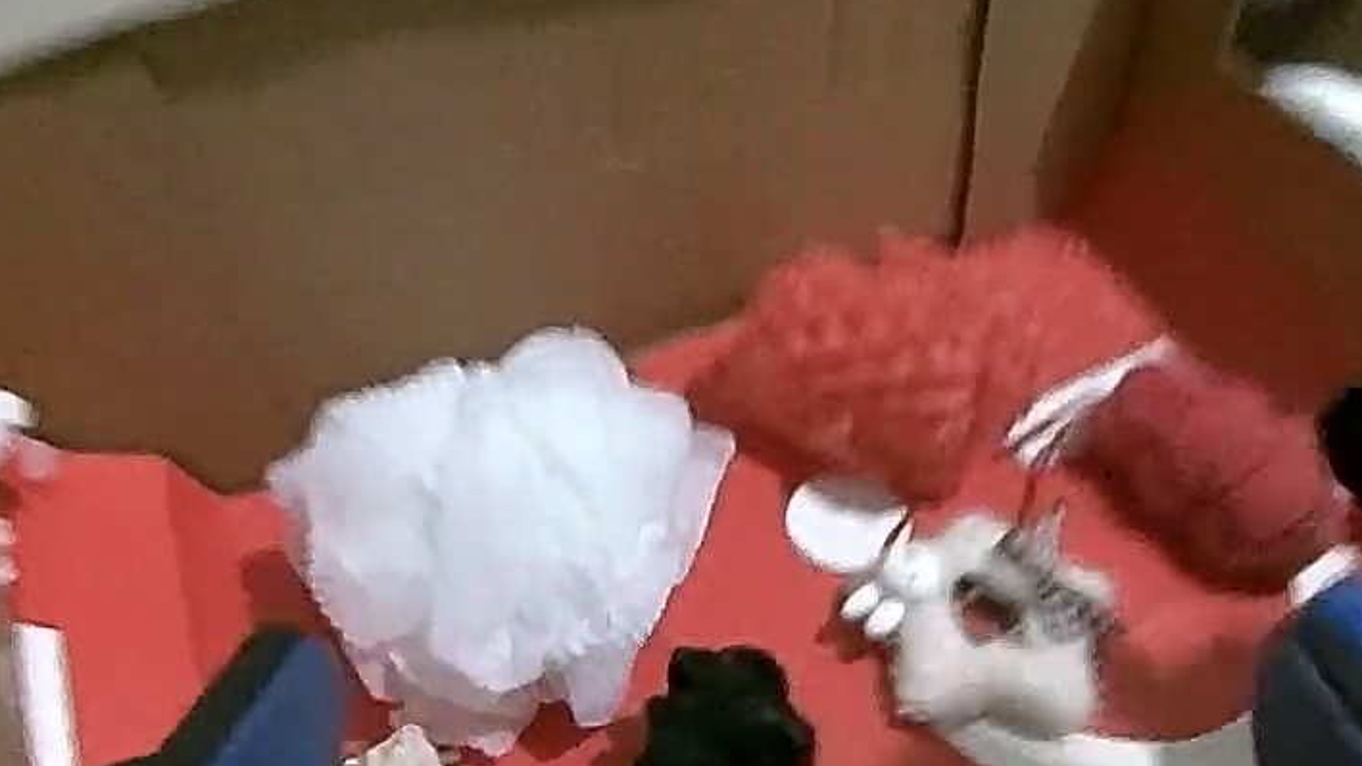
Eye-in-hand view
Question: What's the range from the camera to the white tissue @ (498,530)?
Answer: Looks like 8.7 inches.

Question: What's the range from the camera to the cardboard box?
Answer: Looks like 9.4 inches.

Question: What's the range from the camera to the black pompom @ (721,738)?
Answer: Looks like 8.4 inches.

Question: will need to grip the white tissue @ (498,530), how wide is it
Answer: 3.1 inches, roughly.

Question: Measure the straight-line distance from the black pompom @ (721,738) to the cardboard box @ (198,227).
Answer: Looks like 6.2 inches.

